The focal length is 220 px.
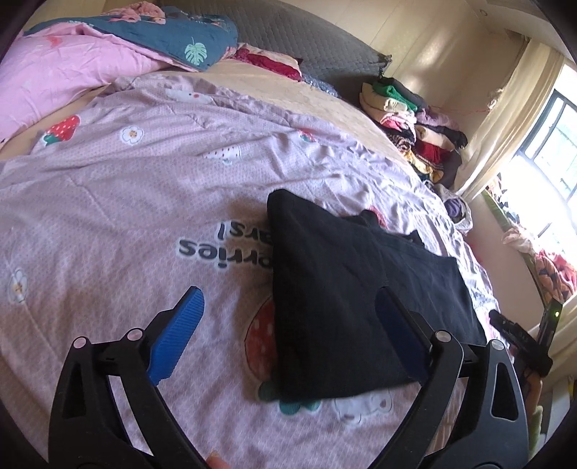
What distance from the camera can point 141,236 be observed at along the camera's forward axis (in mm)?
160

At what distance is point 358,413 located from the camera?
136 millimetres

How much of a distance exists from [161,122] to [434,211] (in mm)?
736

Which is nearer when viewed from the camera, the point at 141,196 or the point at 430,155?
the point at 141,196

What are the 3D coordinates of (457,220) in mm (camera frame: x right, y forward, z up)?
(1236, 1273, 81)

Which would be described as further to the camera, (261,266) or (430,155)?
(430,155)

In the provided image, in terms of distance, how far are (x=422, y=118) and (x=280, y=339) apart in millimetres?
1799

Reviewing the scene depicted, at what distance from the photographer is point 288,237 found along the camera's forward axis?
0.672 feet

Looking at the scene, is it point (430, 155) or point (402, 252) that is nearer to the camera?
point (402, 252)

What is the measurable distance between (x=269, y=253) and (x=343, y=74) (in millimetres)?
1820

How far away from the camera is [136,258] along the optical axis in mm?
147

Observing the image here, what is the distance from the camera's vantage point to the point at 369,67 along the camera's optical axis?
137.8 cm

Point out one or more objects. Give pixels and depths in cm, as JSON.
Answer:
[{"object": "pink strawberry-print quilt", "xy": [126, 198], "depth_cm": 16.9}, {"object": "folded black garment", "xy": [346, 289], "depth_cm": 20.2}]

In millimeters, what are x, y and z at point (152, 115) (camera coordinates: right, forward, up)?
(-219, 274, 189)

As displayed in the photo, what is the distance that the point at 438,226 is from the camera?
1.813ft

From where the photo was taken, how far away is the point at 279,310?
0.558 ft

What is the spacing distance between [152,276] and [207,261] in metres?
0.050

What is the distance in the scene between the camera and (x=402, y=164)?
83.7 centimetres
